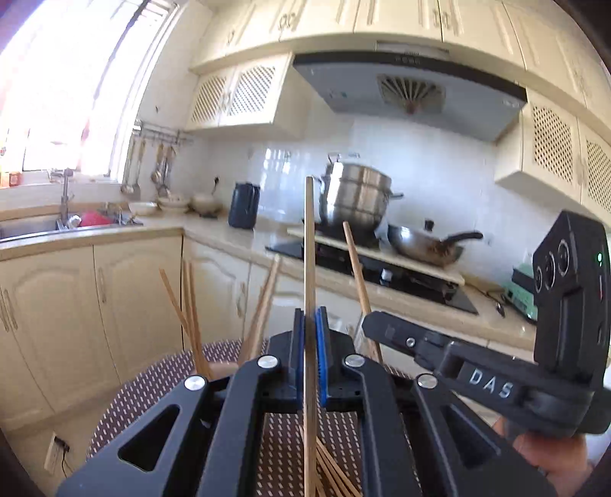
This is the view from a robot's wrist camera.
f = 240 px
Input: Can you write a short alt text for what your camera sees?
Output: A black gripper holds a thin wooden stick upright in a kitchen with cream cabinets.
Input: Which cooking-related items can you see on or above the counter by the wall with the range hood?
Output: Steel pot, wok-like pan, dark kettle, hanging utensils, range hood
Input: Next: depth of the steel pot located at (355, 199) minus depth of the wooden chopstick located at (309, 245).
Output: About 66.9 centimetres.
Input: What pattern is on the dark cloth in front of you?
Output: Small light dots
